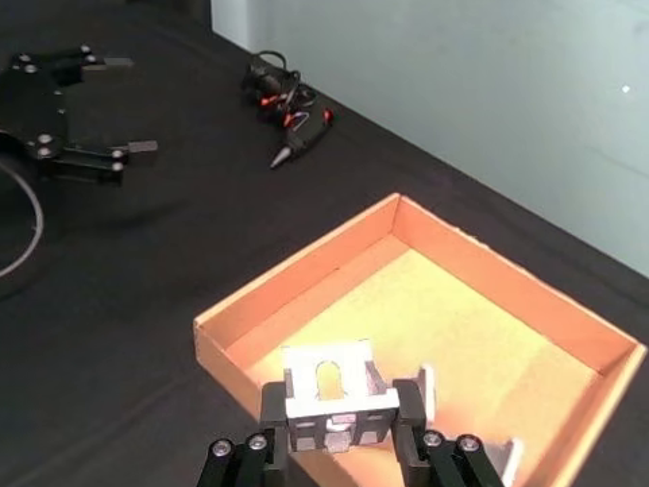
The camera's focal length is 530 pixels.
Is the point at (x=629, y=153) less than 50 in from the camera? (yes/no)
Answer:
yes
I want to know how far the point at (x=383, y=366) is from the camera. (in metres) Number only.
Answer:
0.351
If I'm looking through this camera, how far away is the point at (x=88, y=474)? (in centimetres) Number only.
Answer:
27.7
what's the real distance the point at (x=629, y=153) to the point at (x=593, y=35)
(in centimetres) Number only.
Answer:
15.3
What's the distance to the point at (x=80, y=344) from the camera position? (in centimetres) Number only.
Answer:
33.2
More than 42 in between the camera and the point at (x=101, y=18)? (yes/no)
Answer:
no
